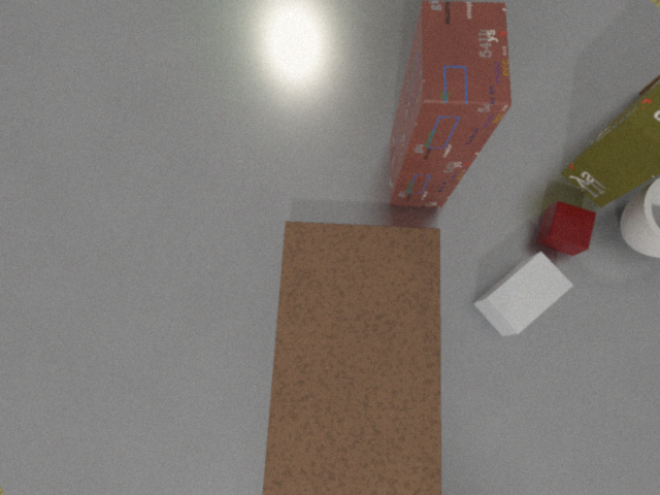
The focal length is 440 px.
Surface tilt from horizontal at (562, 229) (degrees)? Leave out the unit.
0
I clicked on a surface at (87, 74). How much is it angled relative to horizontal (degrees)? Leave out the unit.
0
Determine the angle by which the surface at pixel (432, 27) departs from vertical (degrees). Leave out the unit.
90
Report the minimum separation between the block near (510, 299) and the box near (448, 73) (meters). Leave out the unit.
0.070
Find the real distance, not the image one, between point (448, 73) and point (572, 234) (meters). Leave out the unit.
0.174
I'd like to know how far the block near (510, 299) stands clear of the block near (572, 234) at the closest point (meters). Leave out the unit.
0.016
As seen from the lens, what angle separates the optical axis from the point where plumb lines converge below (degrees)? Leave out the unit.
14
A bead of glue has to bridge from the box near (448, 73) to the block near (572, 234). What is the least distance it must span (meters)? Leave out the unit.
0.075
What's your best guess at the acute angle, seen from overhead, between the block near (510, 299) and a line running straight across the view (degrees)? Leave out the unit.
39
